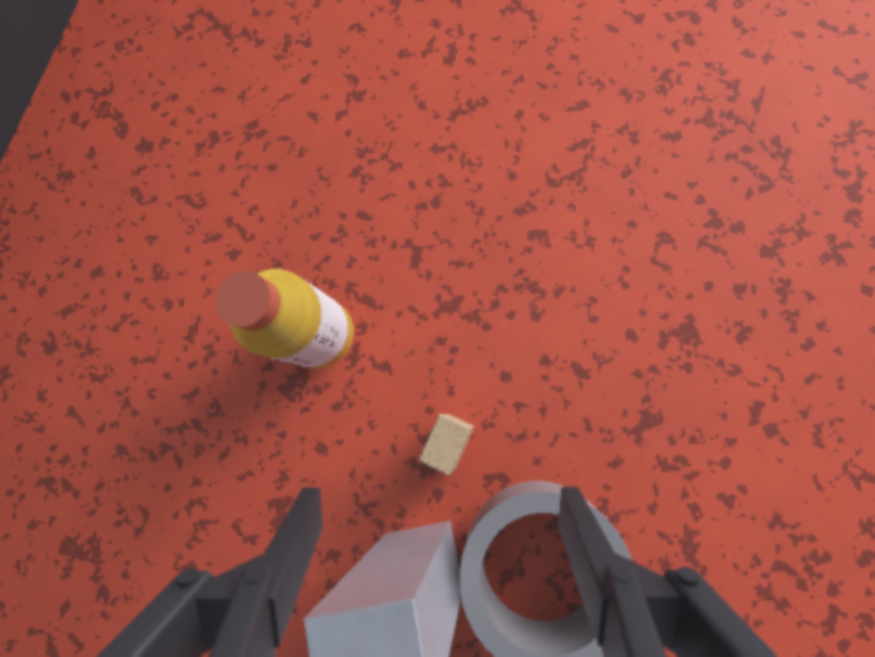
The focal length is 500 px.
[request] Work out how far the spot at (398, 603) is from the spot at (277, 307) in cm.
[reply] 15.8 centimetres
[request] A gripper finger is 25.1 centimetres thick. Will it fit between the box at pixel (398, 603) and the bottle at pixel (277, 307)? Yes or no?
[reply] no
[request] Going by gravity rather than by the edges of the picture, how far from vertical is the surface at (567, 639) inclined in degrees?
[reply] 0 degrees
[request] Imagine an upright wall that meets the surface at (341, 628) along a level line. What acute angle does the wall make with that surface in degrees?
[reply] 90 degrees
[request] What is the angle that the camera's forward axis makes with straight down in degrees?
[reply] 12 degrees
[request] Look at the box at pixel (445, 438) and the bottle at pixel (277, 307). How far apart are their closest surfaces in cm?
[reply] 8.7 centimetres
